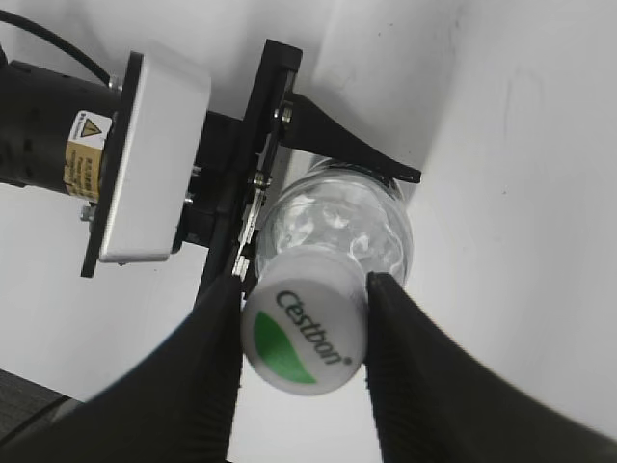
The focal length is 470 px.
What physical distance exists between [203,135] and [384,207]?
9.1 centimetres

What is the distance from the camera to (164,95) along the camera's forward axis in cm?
15.2

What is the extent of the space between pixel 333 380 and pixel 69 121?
171mm

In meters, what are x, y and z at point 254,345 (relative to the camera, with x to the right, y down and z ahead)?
(-0.014, 0.032, 0.115)

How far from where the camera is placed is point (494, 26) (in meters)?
0.248

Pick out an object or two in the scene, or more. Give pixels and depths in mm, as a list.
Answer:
- single cap [304,331]: 115 mm

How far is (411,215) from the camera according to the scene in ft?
0.921

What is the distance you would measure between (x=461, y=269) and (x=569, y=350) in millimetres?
80

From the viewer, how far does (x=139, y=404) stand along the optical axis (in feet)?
0.224

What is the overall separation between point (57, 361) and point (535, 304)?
33.6 centimetres

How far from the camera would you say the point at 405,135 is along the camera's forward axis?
0.270 m

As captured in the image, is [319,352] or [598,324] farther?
[598,324]

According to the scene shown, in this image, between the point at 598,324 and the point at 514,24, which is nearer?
the point at 514,24

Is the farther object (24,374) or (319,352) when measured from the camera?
(24,374)

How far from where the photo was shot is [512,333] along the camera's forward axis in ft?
0.946

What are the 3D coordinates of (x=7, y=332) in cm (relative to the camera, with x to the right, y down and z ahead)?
(-22.8, 8.9, 35.8)

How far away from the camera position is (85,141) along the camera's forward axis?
0.213 m

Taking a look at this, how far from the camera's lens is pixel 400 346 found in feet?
0.284
